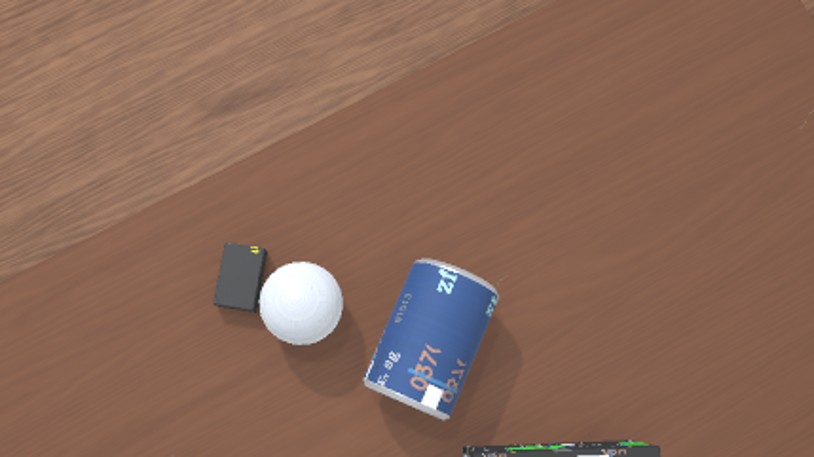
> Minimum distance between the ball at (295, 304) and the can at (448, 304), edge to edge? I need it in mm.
37
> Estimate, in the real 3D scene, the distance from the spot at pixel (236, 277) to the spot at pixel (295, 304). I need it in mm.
78
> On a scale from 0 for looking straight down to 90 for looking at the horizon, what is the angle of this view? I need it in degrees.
14
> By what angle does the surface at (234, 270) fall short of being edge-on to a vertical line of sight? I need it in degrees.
90
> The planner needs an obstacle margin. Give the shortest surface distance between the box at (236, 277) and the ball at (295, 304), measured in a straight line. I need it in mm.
10
